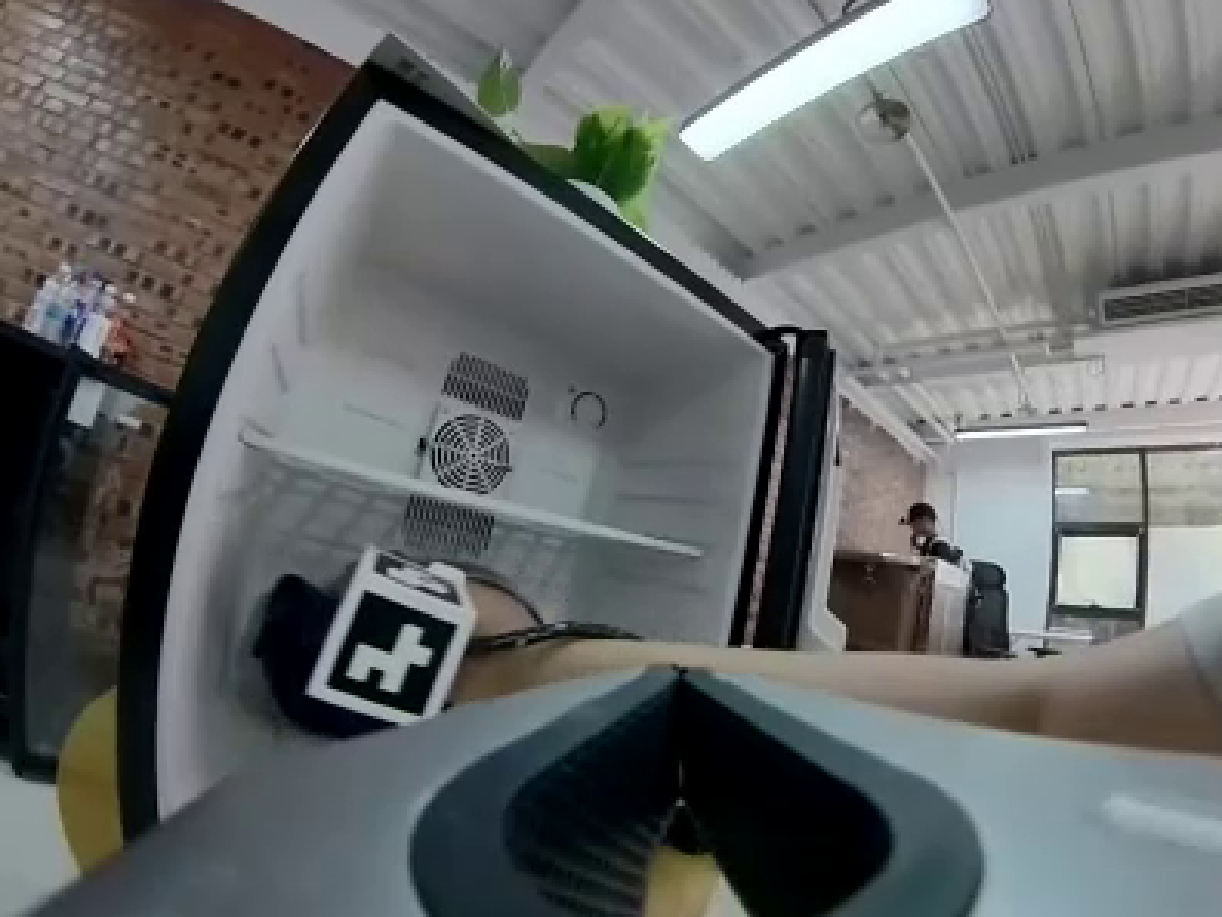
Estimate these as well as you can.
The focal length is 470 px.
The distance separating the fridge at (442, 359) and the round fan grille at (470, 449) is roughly 0.09 m.
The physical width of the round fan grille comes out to 0.07 m.
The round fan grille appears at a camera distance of 0.43 m.
